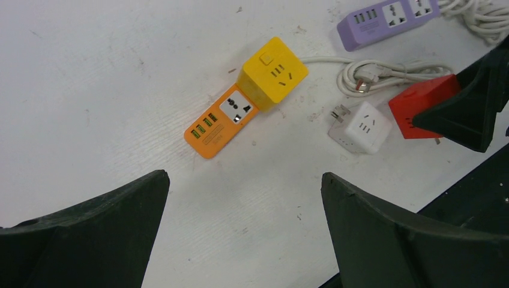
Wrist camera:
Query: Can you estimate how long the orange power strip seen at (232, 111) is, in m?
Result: 0.097 m
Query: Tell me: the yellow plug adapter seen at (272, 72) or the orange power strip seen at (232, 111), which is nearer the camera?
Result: the yellow plug adapter
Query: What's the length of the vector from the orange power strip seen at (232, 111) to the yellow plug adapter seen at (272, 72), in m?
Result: 0.080 m
